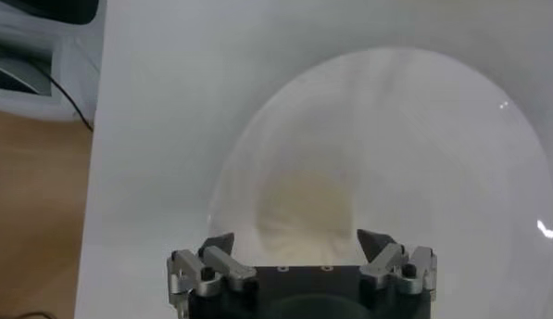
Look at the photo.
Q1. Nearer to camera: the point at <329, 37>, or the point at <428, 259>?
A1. The nearer to the camera, of the point at <329, 37> and the point at <428, 259>, is the point at <428, 259>.

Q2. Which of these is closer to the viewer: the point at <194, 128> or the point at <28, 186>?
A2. Of the point at <194, 128> and the point at <28, 186>, the lower depth value goes to the point at <194, 128>.

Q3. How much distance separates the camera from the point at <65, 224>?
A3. The estimated depth of the point at <65, 224> from the camera is 37.3 inches.

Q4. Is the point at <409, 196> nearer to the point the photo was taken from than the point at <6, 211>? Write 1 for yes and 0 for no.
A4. 1

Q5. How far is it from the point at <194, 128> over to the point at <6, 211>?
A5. The estimated distance from the point at <6, 211> to the point at <194, 128> is 40.3 inches.

